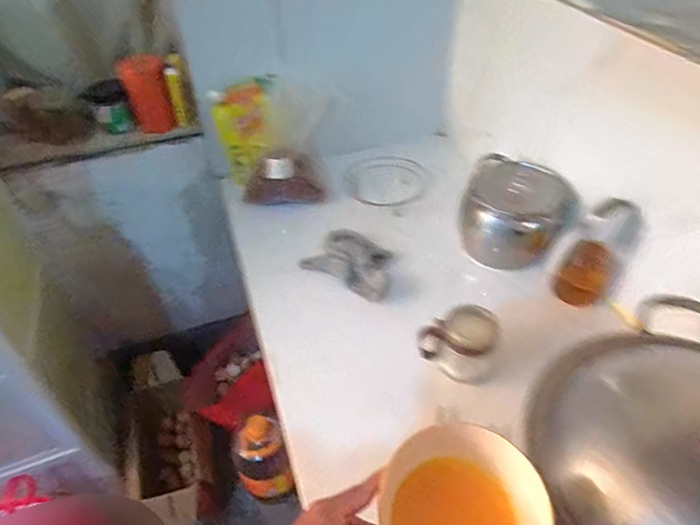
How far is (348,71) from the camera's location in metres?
1.08

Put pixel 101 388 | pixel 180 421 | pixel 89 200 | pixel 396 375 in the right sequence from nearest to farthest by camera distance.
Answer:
pixel 396 375 → pixel 89 200 → pixel 101 388 → pixel 180 421

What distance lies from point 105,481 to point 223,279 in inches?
20.85

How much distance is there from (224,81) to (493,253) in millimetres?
637

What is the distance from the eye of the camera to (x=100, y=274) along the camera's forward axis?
1.15 m

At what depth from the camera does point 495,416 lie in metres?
0.69

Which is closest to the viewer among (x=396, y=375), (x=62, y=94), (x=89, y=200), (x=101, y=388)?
(x=396, y=375)

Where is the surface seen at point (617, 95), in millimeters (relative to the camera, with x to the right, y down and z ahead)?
(423, -264, 769)

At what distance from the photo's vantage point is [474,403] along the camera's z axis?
2.341 ft

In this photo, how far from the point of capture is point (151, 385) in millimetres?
1242

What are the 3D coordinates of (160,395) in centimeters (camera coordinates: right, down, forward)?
(-49.1, 34.4, 125.9)

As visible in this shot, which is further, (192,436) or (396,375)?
(192,436)

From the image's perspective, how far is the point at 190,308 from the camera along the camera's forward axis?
51.62 inches

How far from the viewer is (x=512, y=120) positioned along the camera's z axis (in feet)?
3.11

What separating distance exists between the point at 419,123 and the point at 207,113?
1.648 ft

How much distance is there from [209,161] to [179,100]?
0.500 ft

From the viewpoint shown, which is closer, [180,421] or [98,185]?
[98,185]

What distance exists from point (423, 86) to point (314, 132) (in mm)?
300

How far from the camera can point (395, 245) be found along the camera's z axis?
91.8 cm

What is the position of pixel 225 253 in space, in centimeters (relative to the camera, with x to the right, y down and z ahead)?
(-32.1, -2.3, 125.0)

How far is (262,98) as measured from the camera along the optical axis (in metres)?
1.03

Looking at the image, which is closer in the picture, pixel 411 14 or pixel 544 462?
pixel 544 462

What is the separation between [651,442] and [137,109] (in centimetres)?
112.3
